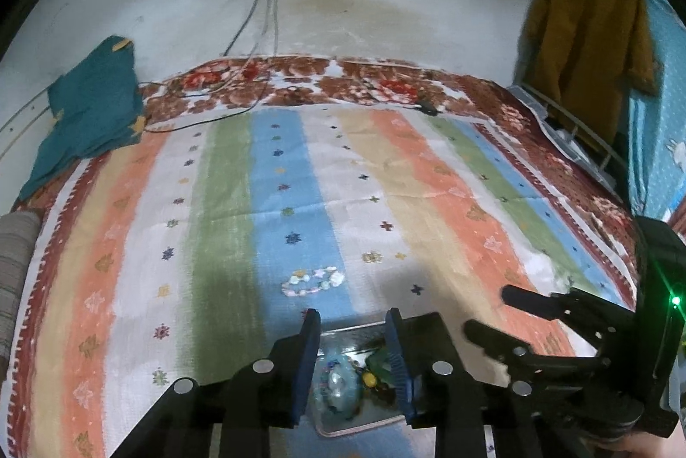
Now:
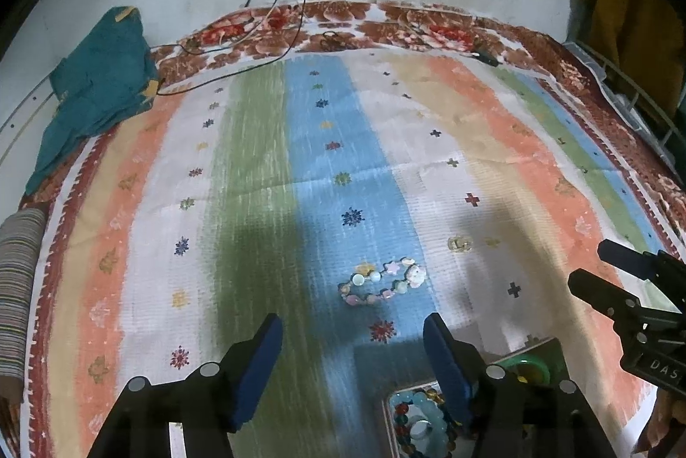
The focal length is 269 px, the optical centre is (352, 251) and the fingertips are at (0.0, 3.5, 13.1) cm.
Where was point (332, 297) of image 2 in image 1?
[275, 291]
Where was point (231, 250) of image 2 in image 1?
[204, 257]
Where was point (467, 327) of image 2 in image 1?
[376, 314]
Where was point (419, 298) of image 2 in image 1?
[338, 293]
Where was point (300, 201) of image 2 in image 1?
[256, 226]
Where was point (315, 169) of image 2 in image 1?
[269, 204]
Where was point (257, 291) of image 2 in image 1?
[222, 286]
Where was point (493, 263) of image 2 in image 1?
[399, 270]
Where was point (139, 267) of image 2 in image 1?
[131, 268]
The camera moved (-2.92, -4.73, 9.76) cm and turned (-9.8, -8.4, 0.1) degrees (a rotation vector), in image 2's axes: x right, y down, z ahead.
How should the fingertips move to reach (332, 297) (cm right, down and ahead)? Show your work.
In image 1: (275, 291)
Lens distortion: small
With the camera's turn undone = (275, 291) rotated by (9.8, 8.4, -0.1) degrees = (317, 244)
Shift in y = 244 - 297 = -53 px
Pixels from centre = 244 - 251 = -7 px
Depth = (focal length * move down - pixels from centre * move ahead) / shift = (269 * (-4.73) - (-7) * 9.76) / (-53) = (-1272.37 - (-68.32)) / (-53) = -1204.05 / (-53) = 22.7 cm
Right of the camera = (x - centre x) * depth / focal length = (332 - 352) * 22.7 / 269 = -1.7 cm
Down from the camera = (y - centre y) * depth / focal length = (297 - 251) * 22.7 / 269 = 3.9 cm
From the fingertips = (right, down, depth) - fingertips = (-1.7, 3.9, 22.7) - (0.0, 3.5, 13.1) = (-1.7, 0.4, 9.6) cm
Would closing now pinch that exact spot? no
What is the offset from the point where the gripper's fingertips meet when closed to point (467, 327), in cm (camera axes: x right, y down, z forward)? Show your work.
In image 1: (376, 314)
Lens distortion: too large to triangulate
Depth ~ 22.3 cm
Right of the camera ~ 10.5 cm
Down from the camera ~ 6.9 cm
From the fingertips = (right, down, depth) - fingertips = (10.5, 6.9, 22.3) - (0.0, 3.5, 13.1) = (10.5, 3.4, 9.2) cm
Would closing now pinch that exact spot? no
